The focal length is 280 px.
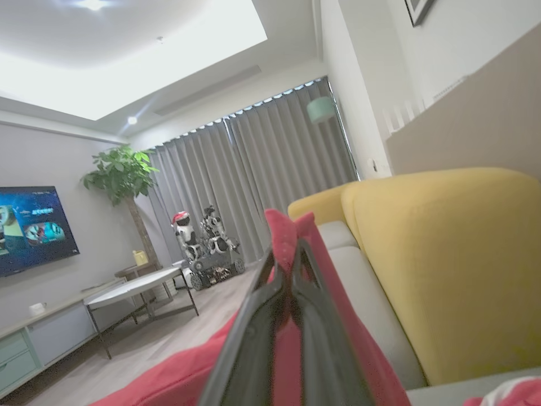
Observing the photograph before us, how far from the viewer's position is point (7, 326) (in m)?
2.080

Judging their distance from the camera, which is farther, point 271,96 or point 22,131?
point 271,96

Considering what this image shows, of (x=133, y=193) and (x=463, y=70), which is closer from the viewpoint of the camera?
(x=463, y=70)

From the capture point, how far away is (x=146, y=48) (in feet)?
8.785

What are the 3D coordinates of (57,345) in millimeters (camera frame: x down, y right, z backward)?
(1079, -1616, -2050)

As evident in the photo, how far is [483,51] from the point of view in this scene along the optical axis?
3.208 ft

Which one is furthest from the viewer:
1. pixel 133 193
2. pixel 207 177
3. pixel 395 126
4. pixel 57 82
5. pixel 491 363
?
pixel 207 177

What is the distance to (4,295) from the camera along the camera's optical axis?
2.146m

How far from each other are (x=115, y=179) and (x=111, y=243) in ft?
2.544

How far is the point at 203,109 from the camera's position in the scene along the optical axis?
4.083m

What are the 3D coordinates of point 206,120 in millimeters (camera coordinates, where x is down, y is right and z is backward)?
(-1153, -898, -4083)

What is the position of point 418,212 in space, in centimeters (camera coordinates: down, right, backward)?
(1.8, 29.3, -52.9)

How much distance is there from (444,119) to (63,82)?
10.661 ft

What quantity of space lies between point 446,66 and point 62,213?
334.1 cm

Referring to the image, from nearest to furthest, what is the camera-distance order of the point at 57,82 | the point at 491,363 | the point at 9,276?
the point at 491,363 < the point at 9,276 < the point at 57,82

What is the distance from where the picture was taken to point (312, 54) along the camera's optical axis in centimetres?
369.9

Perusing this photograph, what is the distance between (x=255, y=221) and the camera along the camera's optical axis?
4.043 m

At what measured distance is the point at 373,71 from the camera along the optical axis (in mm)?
1782

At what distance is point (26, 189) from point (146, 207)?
1624mm

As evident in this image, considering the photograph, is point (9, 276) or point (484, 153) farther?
point (9, 276)

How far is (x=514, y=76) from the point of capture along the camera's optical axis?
529 millimetres

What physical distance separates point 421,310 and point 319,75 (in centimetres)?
376.6

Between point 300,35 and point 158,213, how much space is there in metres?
3.099
